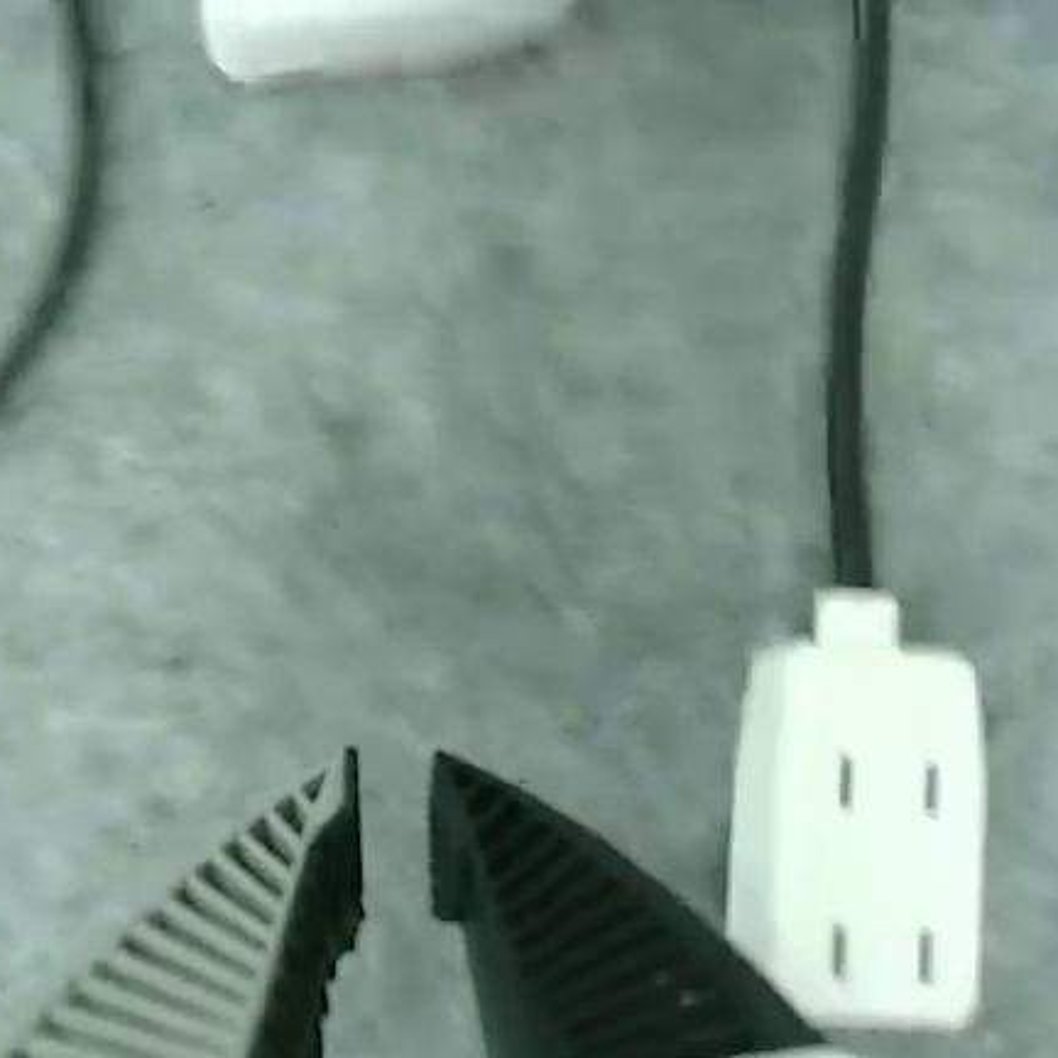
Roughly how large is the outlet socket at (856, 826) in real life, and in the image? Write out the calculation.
True size ~ 6.1 cm
Endpoints: (851, 1026), (864, 590)
Apparent size = sqrt((864 - 851)**2 + (1026 - 590)**2) = 436 px
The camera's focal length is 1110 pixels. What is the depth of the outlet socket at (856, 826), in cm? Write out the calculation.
Depth = focal length * true size / apparent size = 1110 * 6.1 / 436 = 15.5 cm
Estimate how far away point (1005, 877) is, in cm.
16.7
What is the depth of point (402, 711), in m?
0.153
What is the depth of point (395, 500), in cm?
15.5
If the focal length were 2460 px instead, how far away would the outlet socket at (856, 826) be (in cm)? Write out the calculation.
Depth = focal length * true size / apparent size = 2460 * 6.1 / 436 = 34.4 cm
